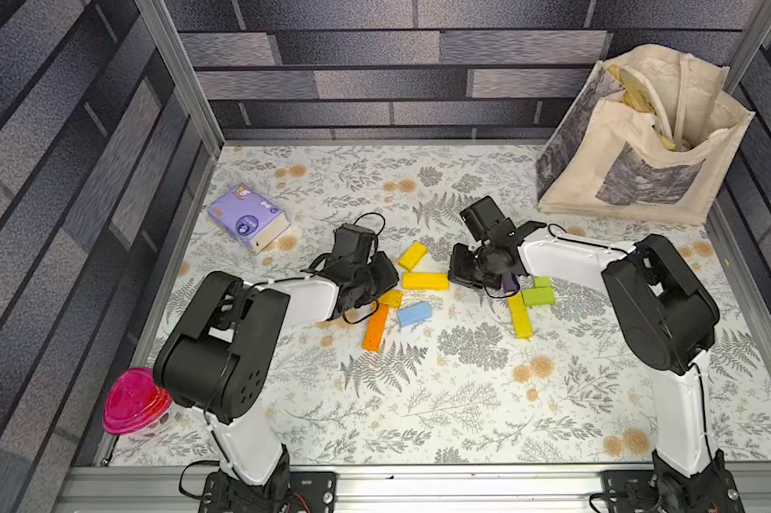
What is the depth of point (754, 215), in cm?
104.7
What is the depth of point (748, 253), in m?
1.067
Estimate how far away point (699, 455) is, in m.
0.629
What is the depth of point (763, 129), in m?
1.017
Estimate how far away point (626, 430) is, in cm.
81.7
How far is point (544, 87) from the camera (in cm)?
116.2
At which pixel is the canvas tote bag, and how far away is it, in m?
(641, 132), 0.889 m
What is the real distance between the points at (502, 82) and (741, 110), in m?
0.477
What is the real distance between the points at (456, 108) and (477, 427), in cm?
70.1
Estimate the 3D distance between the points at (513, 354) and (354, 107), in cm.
66.4
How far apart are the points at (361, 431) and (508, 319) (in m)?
0.326
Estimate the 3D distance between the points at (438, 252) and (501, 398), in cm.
31.0
